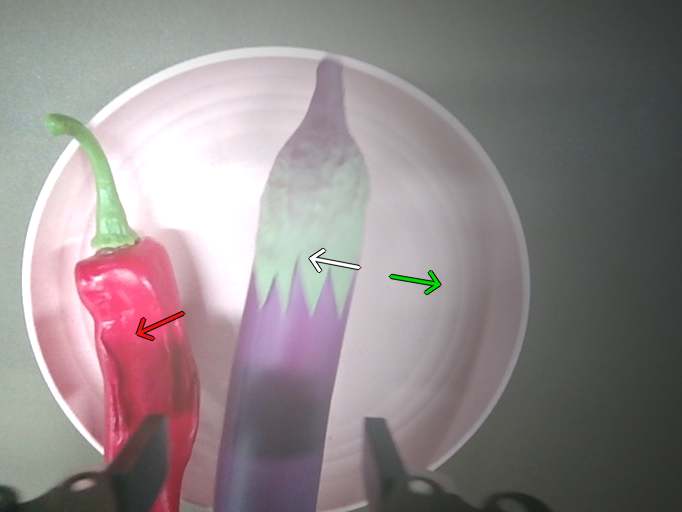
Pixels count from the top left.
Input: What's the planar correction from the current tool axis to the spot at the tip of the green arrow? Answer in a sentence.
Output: Lining the jaws up with the spot at the tip of the green arrow requires a translation of 2.8 inches right and 2.2 inches up.
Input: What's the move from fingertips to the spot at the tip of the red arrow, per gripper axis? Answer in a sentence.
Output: To bring the fingertips to the spot at the tip of the red arrow, the gripper must move 1.8 inches left, 1.6 inches up and 0.4 inches forward.
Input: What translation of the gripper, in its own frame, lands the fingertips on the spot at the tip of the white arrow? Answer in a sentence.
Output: From the current fingertip position, the spot at the tip of the white arrow is reached by moving 0.6 inches right, 2.7 inches up and 0.2 inches back.
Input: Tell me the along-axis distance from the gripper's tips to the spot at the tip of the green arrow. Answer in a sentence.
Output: In the gripper's forward direction, the gap from the tips to the spot at the tip of the green arrow measures 1.7 inches.
